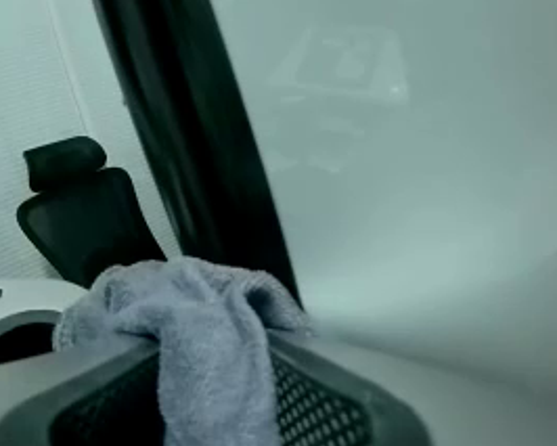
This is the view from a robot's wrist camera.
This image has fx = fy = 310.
The depth at the spot at pixel 109,176 is 1163 millimeters.
The camera sees the spot at pixel 24,174 at a depth of 965 millimeters.
The camera sees the spot at pixel 116,197 at a depth of 1163 millimeters.
Judging by eye, the spot at pixel 91,183 is 1079 millimeters from the camera.
The depth at the spot at pixel 3,128 is 882 millimeters.
